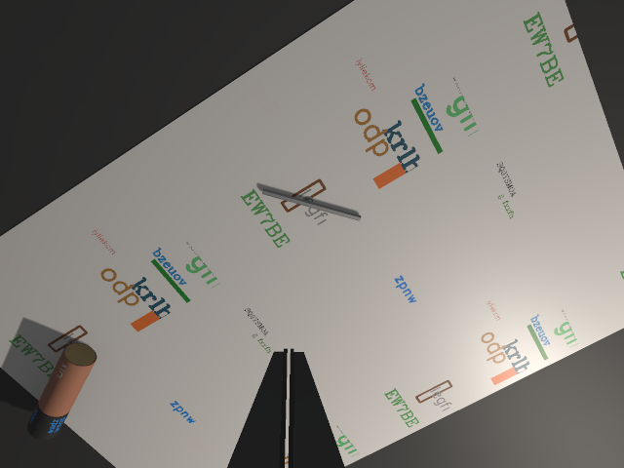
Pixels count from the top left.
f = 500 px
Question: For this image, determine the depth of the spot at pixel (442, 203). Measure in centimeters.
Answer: 30.6cm

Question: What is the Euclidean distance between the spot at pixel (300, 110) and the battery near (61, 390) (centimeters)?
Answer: 23.2cm

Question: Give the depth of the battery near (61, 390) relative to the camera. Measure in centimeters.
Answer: 31.8cm

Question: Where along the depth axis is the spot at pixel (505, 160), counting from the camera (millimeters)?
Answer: 298mm

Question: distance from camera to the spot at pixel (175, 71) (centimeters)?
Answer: 26.5cm

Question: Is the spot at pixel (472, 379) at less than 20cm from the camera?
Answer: no

